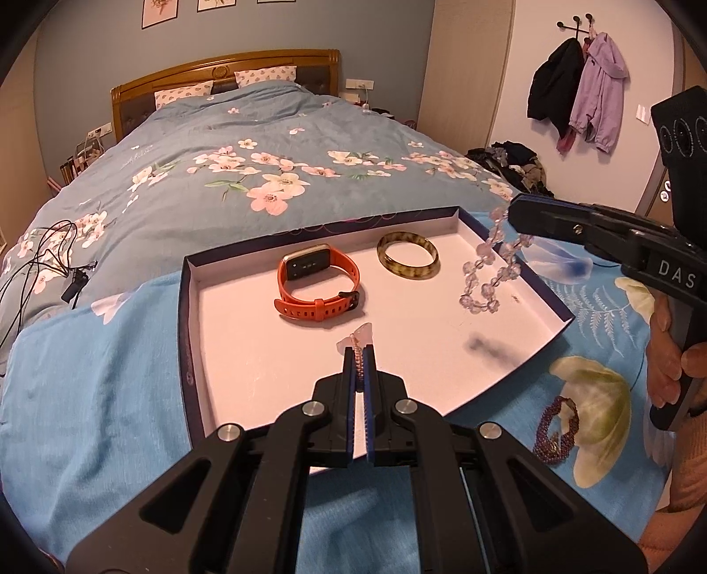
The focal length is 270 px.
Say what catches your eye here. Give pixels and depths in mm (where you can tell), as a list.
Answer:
- purple beaded bracelet (555,427)
- orange watch (318,282): 231 mm
- shallow white-lined tray (248,353): 177 mm
- brown bangle (407,262)
- clear bead bracelet (491,274)
- pale pink pendant (361,335): 136 mm

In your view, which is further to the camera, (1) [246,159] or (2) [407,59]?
(2) [407,59]

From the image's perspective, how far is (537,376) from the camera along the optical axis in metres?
0.180

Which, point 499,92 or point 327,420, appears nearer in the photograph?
point 327,420

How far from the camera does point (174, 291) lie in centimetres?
20.7

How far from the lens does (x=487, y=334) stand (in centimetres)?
20.9

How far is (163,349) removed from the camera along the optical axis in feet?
0.542

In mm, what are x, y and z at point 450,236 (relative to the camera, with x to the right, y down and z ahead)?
(111, -57, 305)

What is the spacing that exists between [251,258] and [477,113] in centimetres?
215.2

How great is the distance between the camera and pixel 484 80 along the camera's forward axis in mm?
1415

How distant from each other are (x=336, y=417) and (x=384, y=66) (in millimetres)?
2584

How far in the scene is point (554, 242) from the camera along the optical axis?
33.8 centimetres

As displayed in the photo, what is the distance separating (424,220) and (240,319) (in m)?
0.214

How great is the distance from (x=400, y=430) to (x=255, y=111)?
1.595 metres

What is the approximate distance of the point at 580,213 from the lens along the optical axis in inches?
3.83

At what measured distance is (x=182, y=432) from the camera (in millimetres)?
127

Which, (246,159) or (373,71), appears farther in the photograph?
(373,71)

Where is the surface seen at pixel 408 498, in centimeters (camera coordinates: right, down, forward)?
(2.9, 12.3, 11.9)
